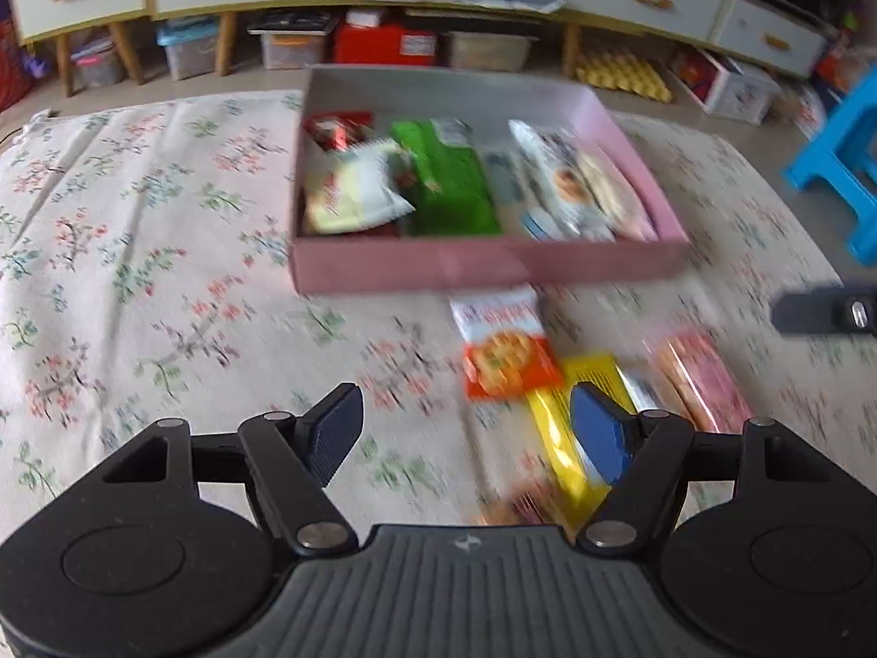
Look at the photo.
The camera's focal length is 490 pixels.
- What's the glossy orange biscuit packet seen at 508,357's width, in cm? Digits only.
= 4.5
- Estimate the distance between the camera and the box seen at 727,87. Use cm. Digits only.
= 119.9
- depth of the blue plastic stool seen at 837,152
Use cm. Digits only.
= 100.7
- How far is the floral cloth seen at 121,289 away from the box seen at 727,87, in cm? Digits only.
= 147.0
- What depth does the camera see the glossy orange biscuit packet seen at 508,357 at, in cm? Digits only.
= 25.2
